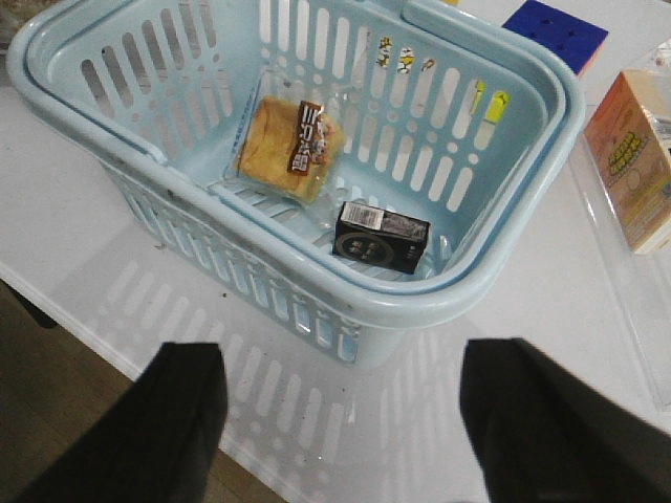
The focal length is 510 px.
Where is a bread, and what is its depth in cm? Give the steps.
Pixel: (271, 144)
Endpoints: (249, 127), (331, 165)
Span in pixels = √((331 − 249)² + (165 − 127)²) = 90 px
Physical span ≈ 8.0 cm
Distance from the camera = focal length × physical span / span in pixels = 510 × 8.0 / 90 = 45.3 cm
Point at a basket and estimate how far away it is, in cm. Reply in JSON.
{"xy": [464, 114], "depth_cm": 38.7}
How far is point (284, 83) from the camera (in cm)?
48.0
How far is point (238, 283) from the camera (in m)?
0.395
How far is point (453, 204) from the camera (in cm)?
45.7
